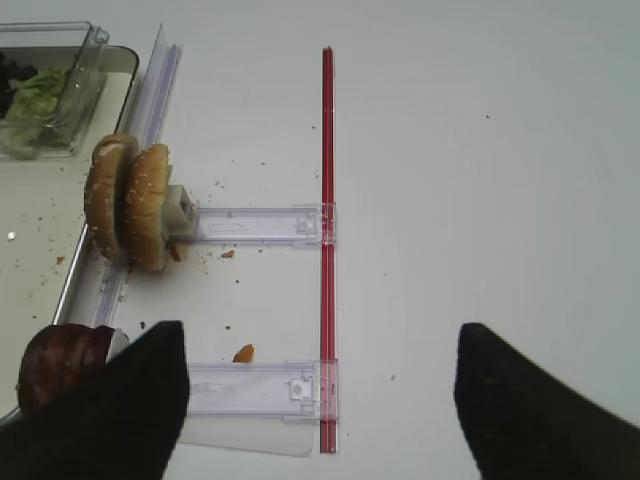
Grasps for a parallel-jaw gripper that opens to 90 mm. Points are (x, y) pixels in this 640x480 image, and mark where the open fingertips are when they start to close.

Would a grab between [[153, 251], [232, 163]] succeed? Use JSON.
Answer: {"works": false, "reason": "slips"}

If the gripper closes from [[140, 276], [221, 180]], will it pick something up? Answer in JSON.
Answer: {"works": false, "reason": "slips"}

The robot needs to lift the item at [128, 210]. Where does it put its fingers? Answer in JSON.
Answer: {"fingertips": [[84, 237], [176, 149]]}

